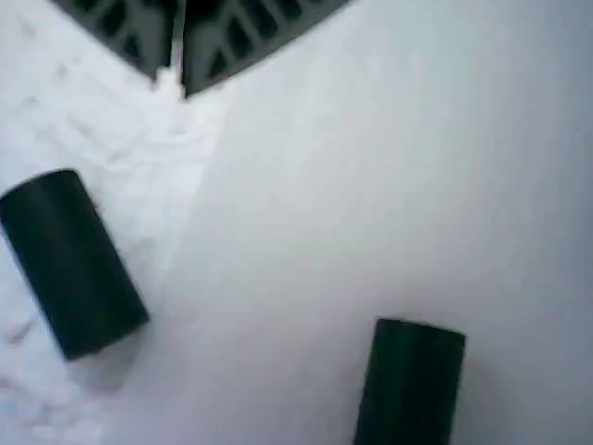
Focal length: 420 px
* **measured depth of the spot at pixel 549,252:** 22 cm
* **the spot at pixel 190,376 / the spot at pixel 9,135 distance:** 14 cm
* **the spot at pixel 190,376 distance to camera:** 21 cm
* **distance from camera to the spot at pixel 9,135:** 20 cm
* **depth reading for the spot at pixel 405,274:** 22 cm
